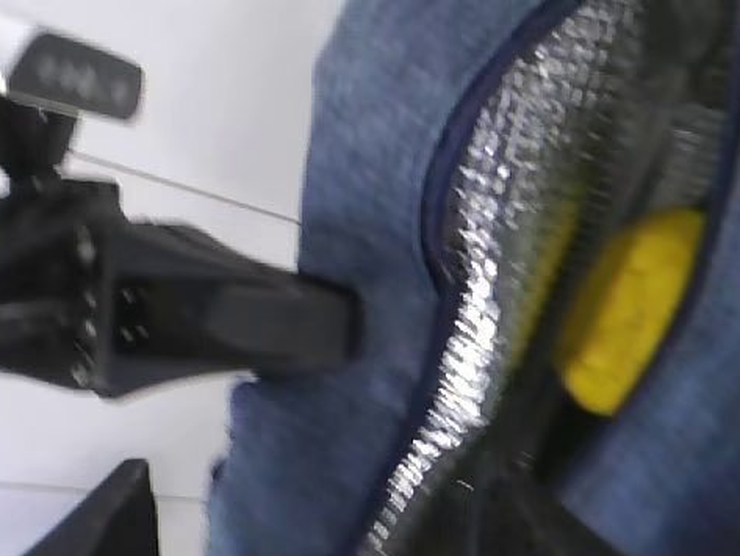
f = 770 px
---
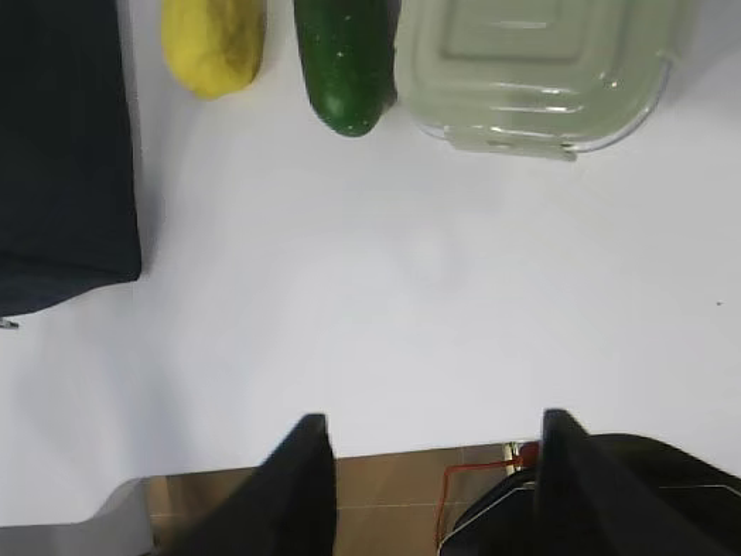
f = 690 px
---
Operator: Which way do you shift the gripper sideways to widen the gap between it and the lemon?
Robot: Right
